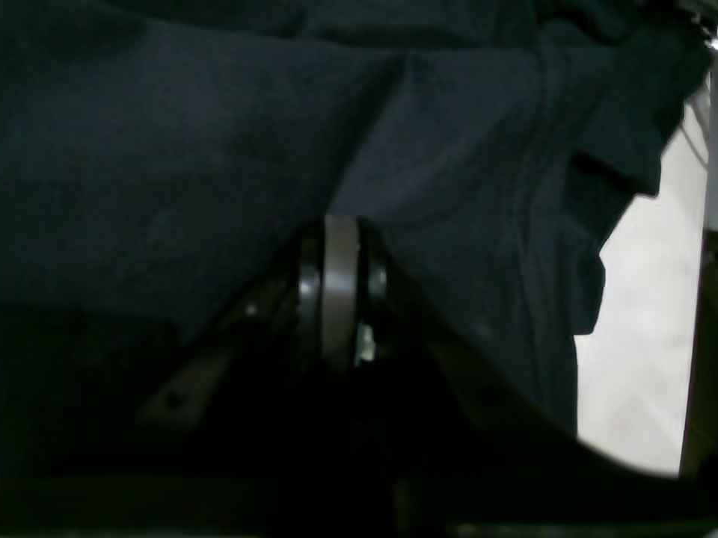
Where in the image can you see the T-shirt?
(146, 149)

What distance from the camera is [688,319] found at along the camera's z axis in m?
0.281

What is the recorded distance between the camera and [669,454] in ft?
0.776

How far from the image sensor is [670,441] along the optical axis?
9.41 inches

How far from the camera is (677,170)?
319 millimetres

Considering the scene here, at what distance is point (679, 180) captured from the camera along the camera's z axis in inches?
12.51
